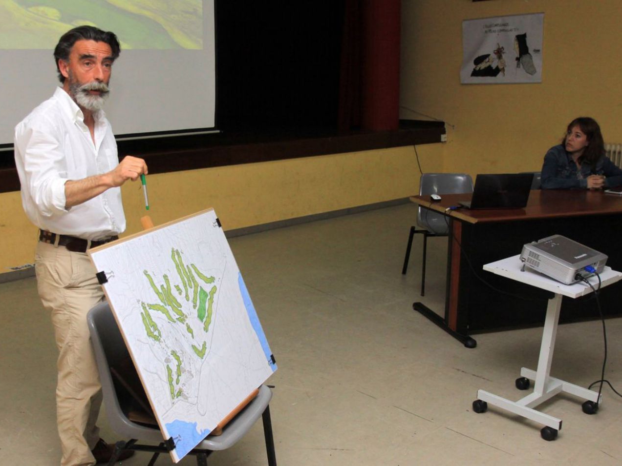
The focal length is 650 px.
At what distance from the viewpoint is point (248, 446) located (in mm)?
2445

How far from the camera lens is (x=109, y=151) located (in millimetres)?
2159

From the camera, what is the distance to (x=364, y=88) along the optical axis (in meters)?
6.72

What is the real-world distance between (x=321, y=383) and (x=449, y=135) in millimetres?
4697

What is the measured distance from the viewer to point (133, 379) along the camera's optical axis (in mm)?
2037

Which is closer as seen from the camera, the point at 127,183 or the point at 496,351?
the point at 496,351

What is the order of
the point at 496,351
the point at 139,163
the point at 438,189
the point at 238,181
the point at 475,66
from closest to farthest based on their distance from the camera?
the point at 139,163 → the point at 496,351 → the point at 438,189 → the point at 238,181 → the point at 475,66

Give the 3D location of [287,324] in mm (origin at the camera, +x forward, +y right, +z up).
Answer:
(3640, -132, -513)

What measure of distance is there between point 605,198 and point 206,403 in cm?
282

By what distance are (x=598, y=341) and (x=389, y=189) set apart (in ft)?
11.4

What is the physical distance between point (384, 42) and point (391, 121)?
0.79 m

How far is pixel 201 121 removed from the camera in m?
5.30

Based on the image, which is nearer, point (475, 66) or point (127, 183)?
point (127, 183)

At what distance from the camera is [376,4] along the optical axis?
640cm

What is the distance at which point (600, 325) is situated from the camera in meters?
3.67

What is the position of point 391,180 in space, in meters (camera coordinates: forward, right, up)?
(6.70, 0.82, 0.54)

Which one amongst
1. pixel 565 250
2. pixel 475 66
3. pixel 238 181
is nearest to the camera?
pixel 565 250

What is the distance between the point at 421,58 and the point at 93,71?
224 inches

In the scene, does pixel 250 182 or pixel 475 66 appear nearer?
pixel 250 182

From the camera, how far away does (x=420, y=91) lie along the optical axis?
23.8 ft

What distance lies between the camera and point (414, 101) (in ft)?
24.1

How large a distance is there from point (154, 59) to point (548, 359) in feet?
11.8

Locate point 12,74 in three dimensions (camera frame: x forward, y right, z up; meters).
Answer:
(4.22, -1.97, 1.05)
